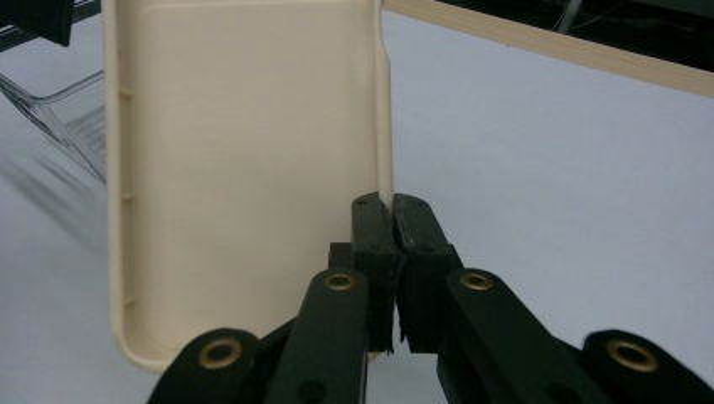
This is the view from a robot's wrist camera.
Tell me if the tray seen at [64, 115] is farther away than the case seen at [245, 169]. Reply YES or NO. YES
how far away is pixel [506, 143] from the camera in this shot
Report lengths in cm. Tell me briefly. Its depth is about 26.5 centimetres.
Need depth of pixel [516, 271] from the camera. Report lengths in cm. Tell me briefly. I'd say 20.1 centimetres.
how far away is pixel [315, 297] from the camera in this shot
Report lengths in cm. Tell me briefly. About 6.0 centimetres.
